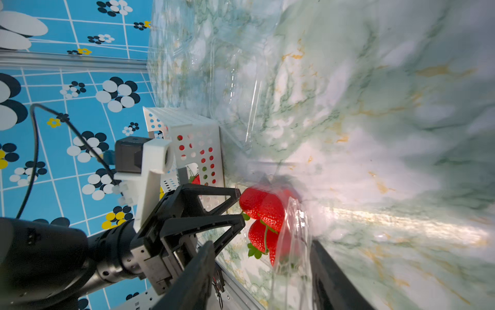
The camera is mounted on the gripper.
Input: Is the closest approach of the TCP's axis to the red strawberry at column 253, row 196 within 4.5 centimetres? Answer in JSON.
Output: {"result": false}
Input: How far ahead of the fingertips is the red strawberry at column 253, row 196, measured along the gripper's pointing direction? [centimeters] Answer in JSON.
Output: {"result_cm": 11.0}
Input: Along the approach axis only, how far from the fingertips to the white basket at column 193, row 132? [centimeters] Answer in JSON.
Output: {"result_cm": 18.2}
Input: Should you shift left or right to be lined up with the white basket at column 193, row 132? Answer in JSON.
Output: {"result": "left"}
